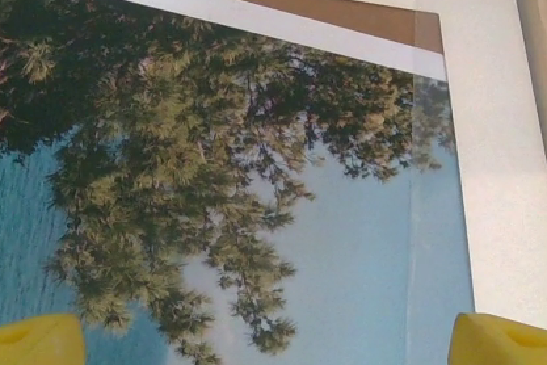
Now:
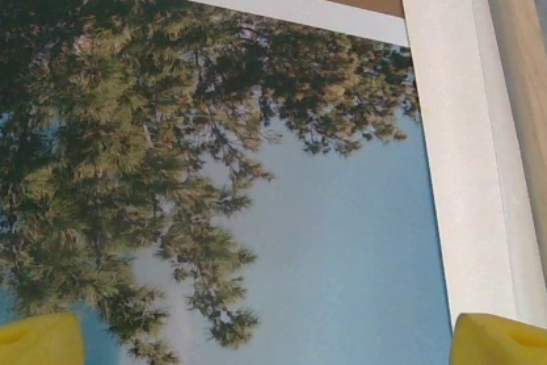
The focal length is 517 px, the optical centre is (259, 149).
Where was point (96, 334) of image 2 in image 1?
[148, 332]
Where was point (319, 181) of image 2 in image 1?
[357, 203]
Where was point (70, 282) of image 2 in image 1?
[126, 283]
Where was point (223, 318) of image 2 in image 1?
[263, 325]
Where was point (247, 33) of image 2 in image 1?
[295, 62]
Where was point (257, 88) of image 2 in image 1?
[303, 114]
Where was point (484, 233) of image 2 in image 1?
[513, 262]
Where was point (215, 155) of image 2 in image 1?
[262, 174]
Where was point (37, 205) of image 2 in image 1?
[100, 210]
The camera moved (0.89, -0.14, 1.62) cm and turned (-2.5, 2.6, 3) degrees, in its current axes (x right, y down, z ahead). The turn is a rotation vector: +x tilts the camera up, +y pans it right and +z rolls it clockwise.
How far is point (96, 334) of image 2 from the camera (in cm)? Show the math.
Same point in image 1: (148, 332)
Lens distortion: small
With the camera's turn undone = (148, 332) rotated by (2.5, -2.6, -3) degrees = (134, 315)
Parallax in x = 134 - 96 = 38 px
Pixels from centre = 134 - 259 = -125 px
Depth = (focal length · move right - pixels from centre · move ahead) / parallax = (517 · 0.89 - (-125) · 1.62) / 38 = (460.13 - (-202.5)) / 38 = 662.63 / 38 = 17.4 cm
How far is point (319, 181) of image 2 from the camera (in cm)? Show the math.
Same point in image 1: (357, 203)
Lens distortion: small
With the camera's turn undone = (357, 203) rotated by (2.5, -2.6, -3) degrees = (335, 175)
Parallax in x = 335 - 319 = 16 px
Pixels from centre = 335 - 259 = 76 px
Depth = (focal length · move right - pixels from centre · move ahead) / parallax = (517 · 0.89 - 76 · 1.62) / 16 = (460.13 - 123.12) / 16 = 337.01 / 16 = 21.1 cm
